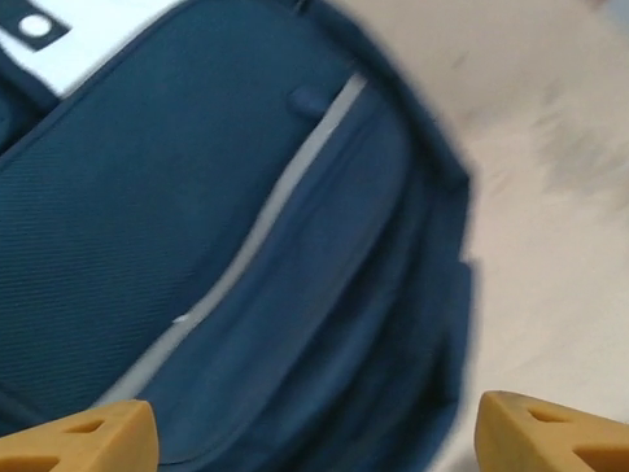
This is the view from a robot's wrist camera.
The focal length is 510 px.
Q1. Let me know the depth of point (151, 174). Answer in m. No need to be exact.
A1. About 0.24 metres.

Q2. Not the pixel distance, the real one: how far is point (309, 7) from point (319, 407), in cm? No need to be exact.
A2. About 25 centimetres.

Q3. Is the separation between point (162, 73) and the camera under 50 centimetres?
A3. Yes.

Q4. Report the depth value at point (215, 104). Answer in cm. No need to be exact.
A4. About 27 centimetres.

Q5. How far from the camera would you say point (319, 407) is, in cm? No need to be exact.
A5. About 22 centimetres.

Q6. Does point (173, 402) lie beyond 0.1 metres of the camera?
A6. Yes.

